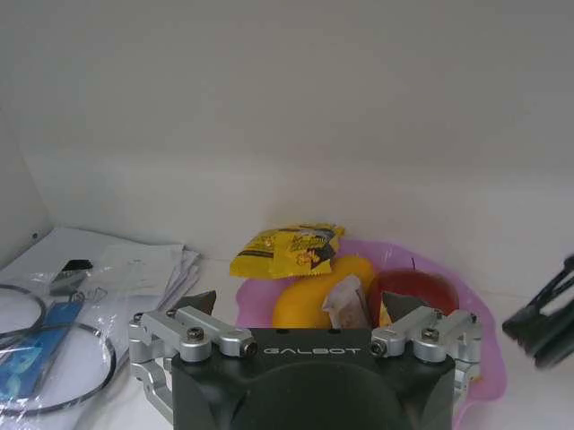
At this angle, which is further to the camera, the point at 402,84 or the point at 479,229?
the point at 479,229

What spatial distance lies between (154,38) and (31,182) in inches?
11.04

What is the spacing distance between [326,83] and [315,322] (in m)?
0.217

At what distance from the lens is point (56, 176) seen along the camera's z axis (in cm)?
45.9

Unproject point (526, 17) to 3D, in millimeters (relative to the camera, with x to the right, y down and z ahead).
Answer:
(187, -154, 266)

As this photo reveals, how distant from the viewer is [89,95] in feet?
1.266

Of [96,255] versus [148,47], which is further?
[96,255]

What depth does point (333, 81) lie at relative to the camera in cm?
32.2

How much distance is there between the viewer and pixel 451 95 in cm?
30.5

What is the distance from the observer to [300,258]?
12.51 inches

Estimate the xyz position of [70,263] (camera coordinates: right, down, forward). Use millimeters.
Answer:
(-250, 54, 410)

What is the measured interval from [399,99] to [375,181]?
83 mm

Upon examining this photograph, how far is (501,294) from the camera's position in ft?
1.285

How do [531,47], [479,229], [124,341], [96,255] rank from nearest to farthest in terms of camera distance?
[531,47] < [124,341] < [479,229] < [96,255]

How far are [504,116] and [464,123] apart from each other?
0.032 meters

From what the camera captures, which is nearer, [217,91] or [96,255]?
[217,91]

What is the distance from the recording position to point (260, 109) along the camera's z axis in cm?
35.1

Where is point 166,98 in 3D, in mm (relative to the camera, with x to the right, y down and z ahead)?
(-123, -126, 367)

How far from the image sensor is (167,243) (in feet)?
1.546

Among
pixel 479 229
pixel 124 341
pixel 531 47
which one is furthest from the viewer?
pixel 479 229

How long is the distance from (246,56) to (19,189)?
1.156 ft

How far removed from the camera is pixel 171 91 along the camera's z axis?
0.362 metres

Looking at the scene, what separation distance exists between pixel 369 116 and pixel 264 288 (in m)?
0.191
